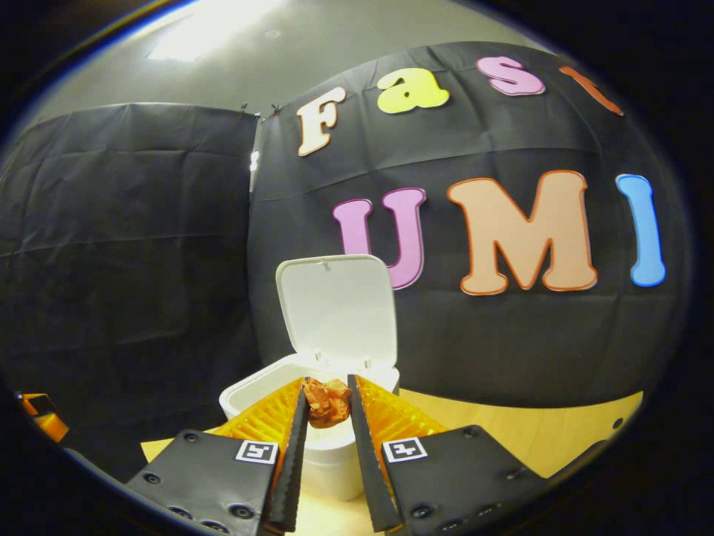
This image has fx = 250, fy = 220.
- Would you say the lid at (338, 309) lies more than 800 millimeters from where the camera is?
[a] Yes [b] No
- [b] No
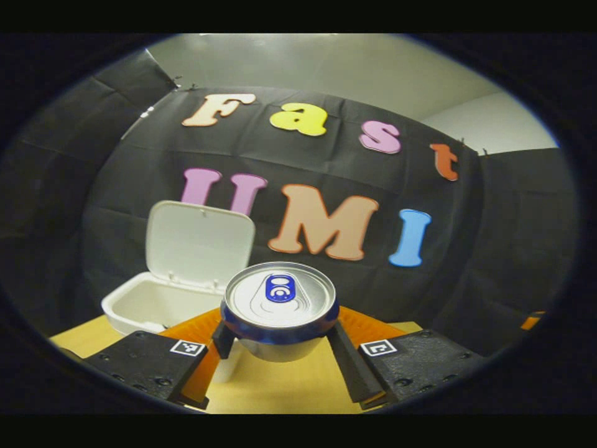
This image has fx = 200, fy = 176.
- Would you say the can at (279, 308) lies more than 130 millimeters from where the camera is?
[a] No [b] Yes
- [a] No
